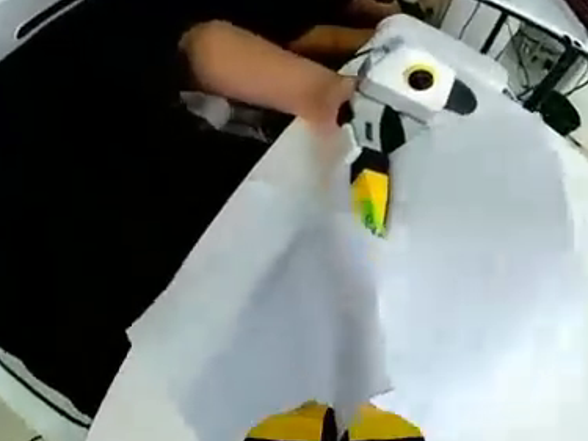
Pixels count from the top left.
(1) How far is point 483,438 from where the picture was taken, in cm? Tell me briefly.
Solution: The camera is separated from point 483,438 by 23.7 centimeters.
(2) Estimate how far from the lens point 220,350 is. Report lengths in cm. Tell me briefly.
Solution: The camera is separated from point 220,350 by 27.6 centimeters.
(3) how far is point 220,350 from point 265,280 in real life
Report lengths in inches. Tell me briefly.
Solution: As the crow flies, point 265,280 to point 220,350 is 3.1 inches.
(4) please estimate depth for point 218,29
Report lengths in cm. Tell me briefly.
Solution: Point 218,29 has a depth from the camera of 38.7 centimeters.
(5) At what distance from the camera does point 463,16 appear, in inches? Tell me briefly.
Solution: From the lens, point 463,16 is about 53.8 inches away.
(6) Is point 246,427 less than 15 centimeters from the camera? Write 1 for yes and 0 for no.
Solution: 0
